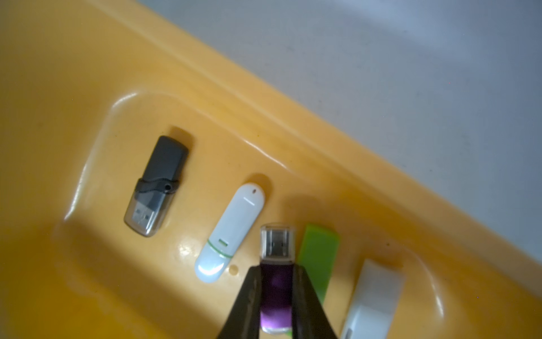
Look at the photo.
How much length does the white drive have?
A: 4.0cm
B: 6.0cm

B

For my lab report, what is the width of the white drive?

1.6cm

